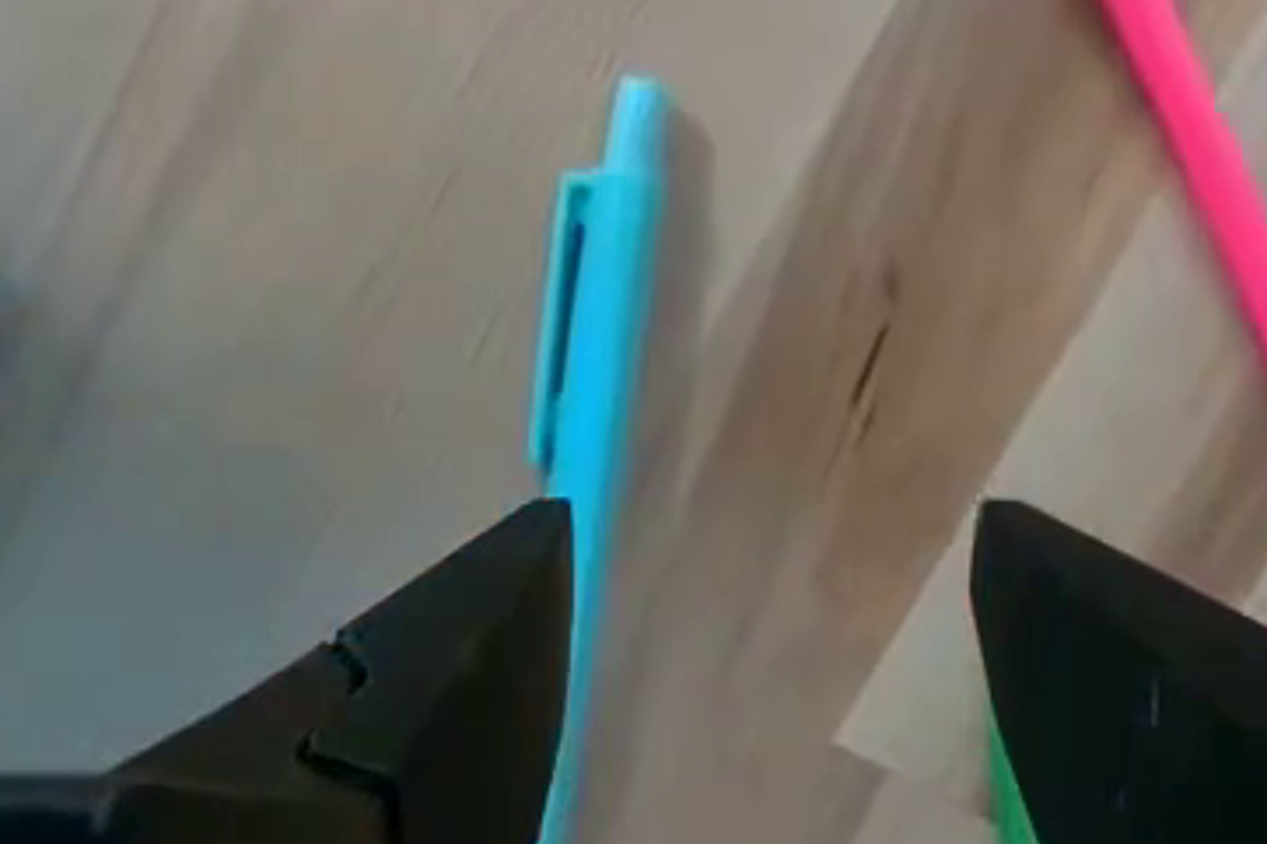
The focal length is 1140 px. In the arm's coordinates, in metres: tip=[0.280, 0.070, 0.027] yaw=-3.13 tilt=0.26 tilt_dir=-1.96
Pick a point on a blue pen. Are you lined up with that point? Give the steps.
Blue pen: at (579, 422)
Where the gripper would land: (736, 471)
Offset right in the picture ≈ -0.021 m
Offset up in the picture ≈ 0.007 m
Picture right, in the arm's axes = (cos(yaw), sin(yaw)) = (cos(-3.13), sin(-3.13)) = (-1.000, -0.012)
Picture up, in the arm's axes = (-sin(yaw), cos(yaw)) = (0.012, -1.000)
Move = offset right × picture right + offset up × picture up = -0.021 × (-1.000, -0.012) + 0.007 × (0.012, -1.000) = (0.021, -0.007) m
Target = tip + move = (0.280, 0.070) + (0.021, -0.007) = (0.301, 0.063) m
Distance to move = √(0.021² + (-0.007)²) = 0.022 m
Lined up (within 0.02 m)? 0.022 ≥ 0.02, so no
